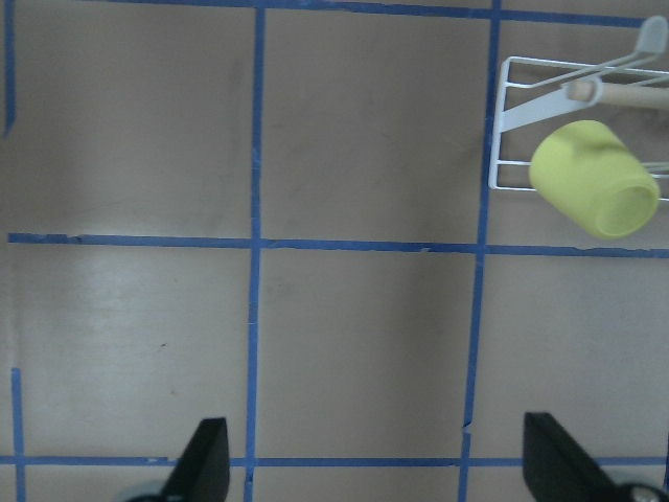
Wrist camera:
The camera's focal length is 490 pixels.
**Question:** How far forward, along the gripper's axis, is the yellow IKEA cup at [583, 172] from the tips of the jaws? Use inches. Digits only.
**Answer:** 8.8

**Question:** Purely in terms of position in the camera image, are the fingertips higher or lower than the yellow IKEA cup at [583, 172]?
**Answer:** lower

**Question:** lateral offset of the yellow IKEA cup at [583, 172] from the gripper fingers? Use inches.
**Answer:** 6.9 to the right

